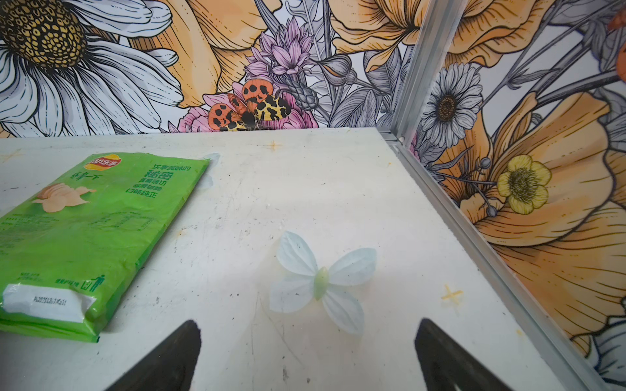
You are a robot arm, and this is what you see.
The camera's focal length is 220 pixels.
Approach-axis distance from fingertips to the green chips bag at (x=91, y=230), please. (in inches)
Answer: Around 4.8 inches to go.
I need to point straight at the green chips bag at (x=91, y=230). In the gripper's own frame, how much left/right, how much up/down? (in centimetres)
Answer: Shift 20.6 centimetres left and 2.6 centimetres down.
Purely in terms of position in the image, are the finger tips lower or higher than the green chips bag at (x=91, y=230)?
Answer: The finger tips are lower in the image.
